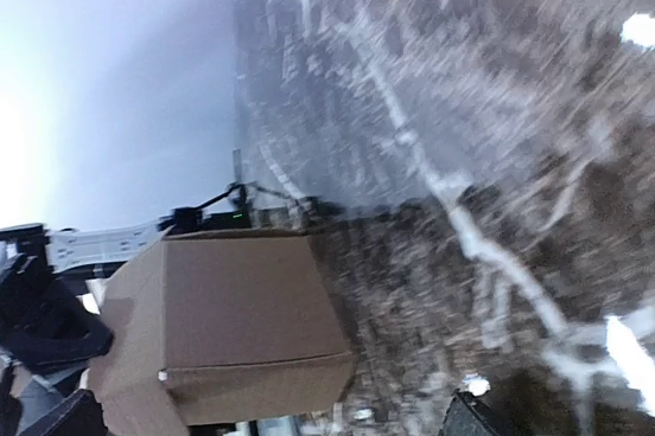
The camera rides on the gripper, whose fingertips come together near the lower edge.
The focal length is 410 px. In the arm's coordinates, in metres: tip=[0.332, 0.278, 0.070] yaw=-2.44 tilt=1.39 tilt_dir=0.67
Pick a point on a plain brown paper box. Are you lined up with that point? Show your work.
Plain brown paper box: pixel (222, 314)
Where the gripper would land if lowered straight down: (469, 376)
Offset right in the image: about -0.117 m
Offset up in the image: about -0.053 m (as if seen from straight overhead; perspective puts the point's pixel above the landing spot)
Image right, in the arm's axes = (cos(yaw), sin(yaw)) = (cos(-2.44), sin(-2.44)) = (-0.764, -0.645)
Image up, in the arm's axes = (-sin(yaw), cos(yaw)) = (0.645, -0.764)
Move = offset right * image right + offset up * image up = -0.117 * (-0.764, -0.645) + (-0.053) * (0.645, -0.764) = (0.055, 0.116) m
Target = tip + move = (0.332, 0.278) + (0.055, 0.116) = (0.387, 0.394) m
Distance to move = sqrt(0.055^2 + 0.116^2) = 0.128 m
Lined up (within 0.02 m)? 0.128 >= 0.02, so no
